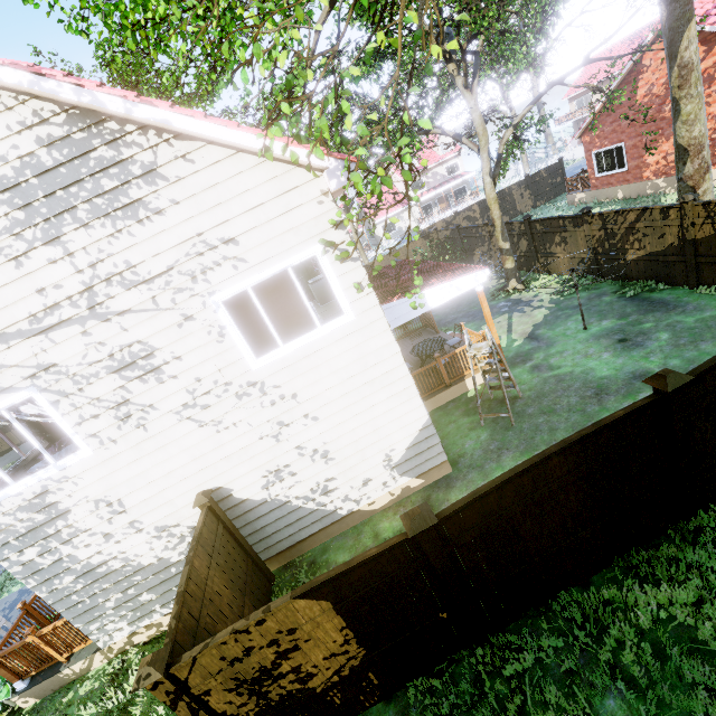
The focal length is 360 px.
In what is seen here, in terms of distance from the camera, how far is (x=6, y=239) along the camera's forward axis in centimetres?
497

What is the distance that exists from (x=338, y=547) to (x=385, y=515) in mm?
1161

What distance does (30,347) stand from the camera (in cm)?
541

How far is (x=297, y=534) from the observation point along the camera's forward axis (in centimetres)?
744

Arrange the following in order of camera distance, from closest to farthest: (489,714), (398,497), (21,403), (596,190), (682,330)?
(489,714)
(21,403)
(398,497)
(682,330)
(596,190)

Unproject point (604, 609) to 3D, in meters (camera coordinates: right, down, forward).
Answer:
(3.22, 3.27, 4.67)

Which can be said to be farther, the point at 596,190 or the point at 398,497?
the point at 596,190

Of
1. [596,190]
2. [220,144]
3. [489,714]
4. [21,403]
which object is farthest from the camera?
[596,190]

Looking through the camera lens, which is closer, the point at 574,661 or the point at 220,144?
the point at 574,661

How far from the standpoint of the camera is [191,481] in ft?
21.6

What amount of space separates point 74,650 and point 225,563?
4471 millimetres

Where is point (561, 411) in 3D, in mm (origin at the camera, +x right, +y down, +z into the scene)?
(4551, 1191, 8023)

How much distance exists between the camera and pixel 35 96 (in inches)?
181

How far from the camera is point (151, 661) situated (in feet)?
12.5

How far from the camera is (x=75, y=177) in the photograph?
4922 millimetres

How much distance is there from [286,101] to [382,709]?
764cm

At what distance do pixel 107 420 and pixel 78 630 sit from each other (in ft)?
16.0

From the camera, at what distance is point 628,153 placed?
18359mm

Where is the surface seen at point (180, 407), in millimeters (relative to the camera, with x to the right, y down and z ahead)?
(-3055, 858, 6168)

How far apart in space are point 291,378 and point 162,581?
16.0ft

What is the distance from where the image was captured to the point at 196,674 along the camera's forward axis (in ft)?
13.1

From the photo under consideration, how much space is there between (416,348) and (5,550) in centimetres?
1028

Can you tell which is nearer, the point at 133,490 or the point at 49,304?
the point at 49,304
